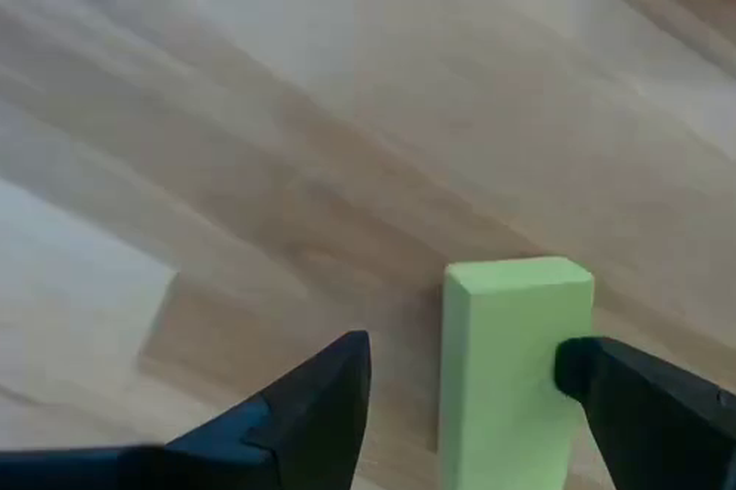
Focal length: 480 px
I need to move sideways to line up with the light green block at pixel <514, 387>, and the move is 7 millimetres to the right.
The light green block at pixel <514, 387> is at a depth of 108 millimetres.
